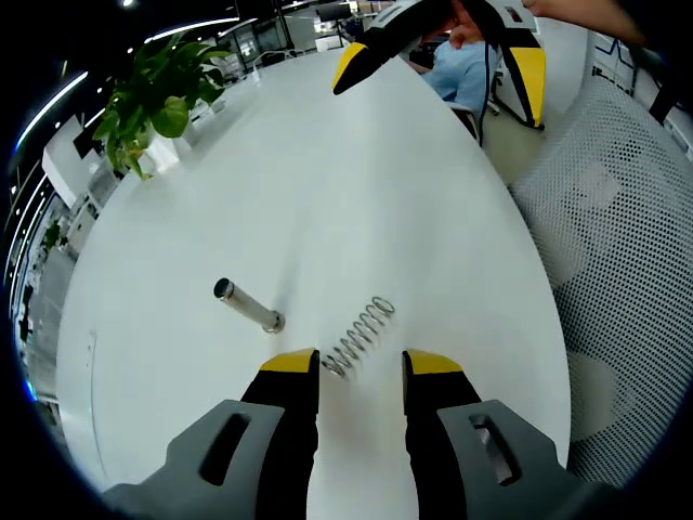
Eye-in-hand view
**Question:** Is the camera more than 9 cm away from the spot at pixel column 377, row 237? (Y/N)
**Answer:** Y.

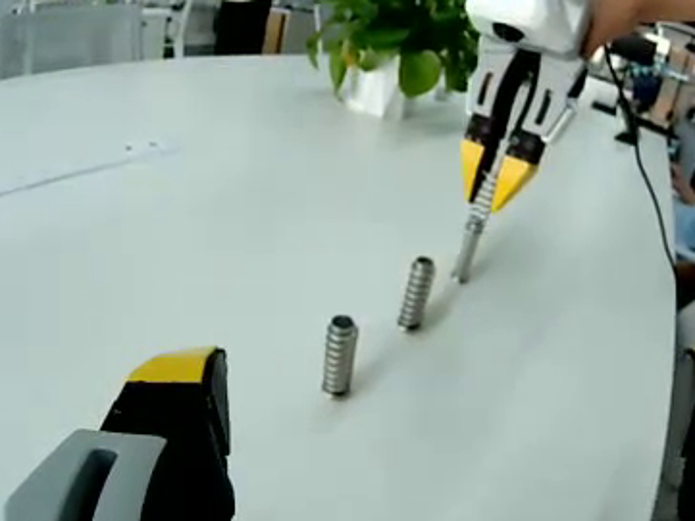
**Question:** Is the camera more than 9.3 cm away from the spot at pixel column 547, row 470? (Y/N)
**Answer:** Y.

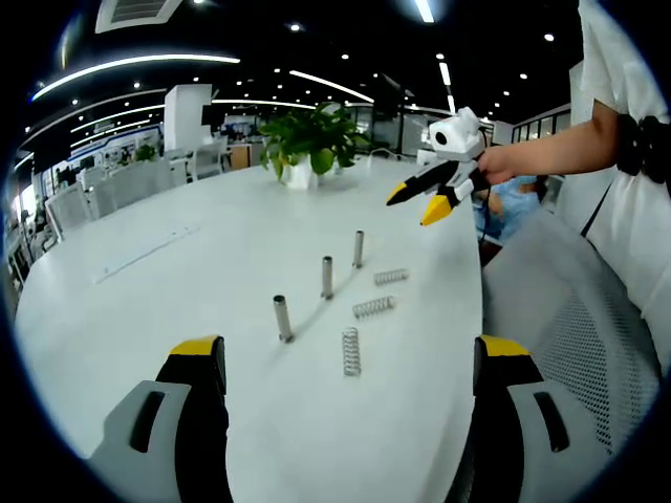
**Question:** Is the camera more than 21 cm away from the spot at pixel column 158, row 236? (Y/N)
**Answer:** Y.

